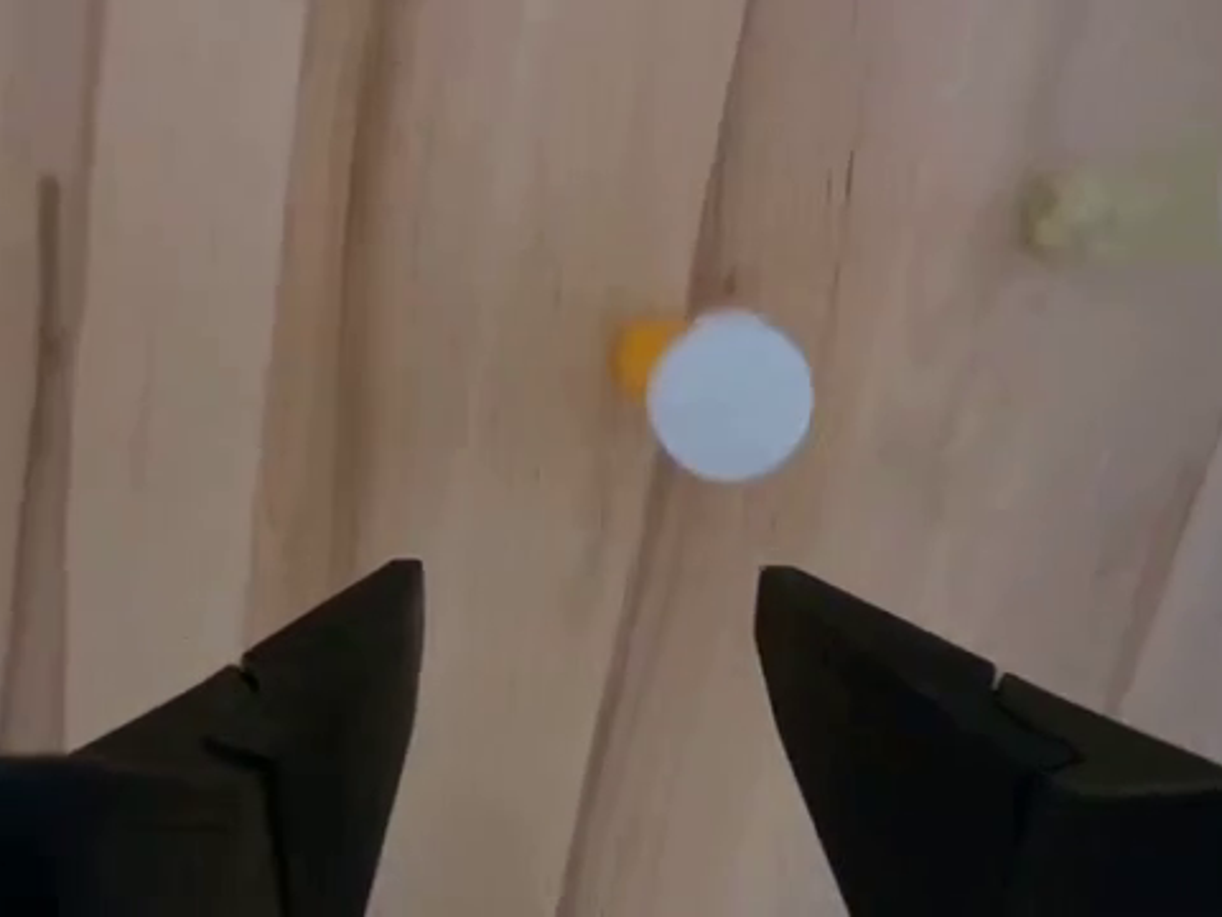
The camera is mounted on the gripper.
Operator: What's the range from the camera to the white-capped bottle? [mm]
Robot: 135 mm
Operator: How wide is the white-capped bottle where the fingers would close on it? [mm]
Robot: 28 mm
